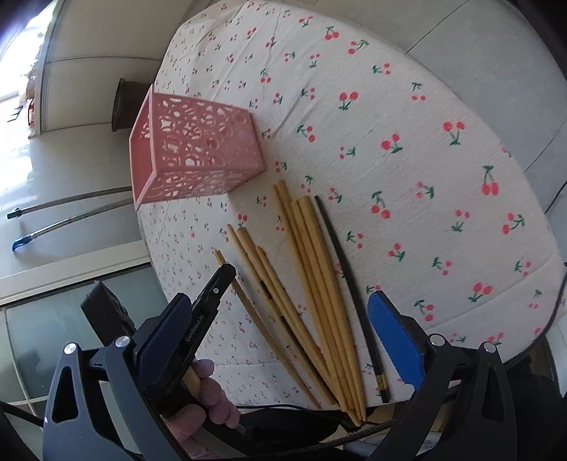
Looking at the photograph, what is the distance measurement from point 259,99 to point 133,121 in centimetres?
88.5

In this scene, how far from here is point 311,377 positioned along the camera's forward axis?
0.644ft

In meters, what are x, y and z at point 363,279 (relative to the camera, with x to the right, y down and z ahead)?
(0.060, 0.032, 0.147)

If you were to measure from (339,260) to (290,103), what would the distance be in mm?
131

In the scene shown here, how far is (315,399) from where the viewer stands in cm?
21.0

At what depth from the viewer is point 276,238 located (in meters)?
0.196

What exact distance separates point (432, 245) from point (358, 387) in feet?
0.479

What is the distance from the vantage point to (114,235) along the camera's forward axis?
0.603 meters

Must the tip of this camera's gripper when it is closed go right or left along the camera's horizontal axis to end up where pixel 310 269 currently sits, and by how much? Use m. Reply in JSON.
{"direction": "right", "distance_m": 0.024}

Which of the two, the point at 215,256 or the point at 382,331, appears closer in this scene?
the point at 382,331

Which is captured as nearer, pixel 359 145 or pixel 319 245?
pixel 359 145

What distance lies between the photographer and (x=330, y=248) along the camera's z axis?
0.530 feet

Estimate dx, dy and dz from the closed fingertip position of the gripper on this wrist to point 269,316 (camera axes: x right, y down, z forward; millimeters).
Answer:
(-12, 52, 97)

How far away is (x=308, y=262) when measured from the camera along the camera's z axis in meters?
0.174

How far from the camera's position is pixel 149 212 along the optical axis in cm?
44.8

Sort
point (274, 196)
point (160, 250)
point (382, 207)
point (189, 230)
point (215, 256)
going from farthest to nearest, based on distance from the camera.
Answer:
1. point (160, 250)
2. point (189, 230)
3. point (215, 256)
4. point (274, 196)
5. point (382, 207)

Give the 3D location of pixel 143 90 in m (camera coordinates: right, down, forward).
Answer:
(-0.580, -0.610, 0.642)

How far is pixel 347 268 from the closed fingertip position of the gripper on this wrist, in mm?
56

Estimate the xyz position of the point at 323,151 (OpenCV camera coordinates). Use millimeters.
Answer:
(32, -60, 147)

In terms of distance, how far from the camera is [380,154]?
121 mm

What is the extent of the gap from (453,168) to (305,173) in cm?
10.7

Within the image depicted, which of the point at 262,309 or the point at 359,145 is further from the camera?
the point at 262,309

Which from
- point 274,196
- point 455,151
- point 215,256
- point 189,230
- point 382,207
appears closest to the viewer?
point 455,151

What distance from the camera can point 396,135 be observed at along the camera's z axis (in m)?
0.111

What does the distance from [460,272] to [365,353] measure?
103 mm

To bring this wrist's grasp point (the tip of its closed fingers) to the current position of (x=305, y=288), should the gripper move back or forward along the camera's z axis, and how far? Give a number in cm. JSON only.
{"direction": "forward", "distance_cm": 4.7}

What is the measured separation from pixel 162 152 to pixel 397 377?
244 mm
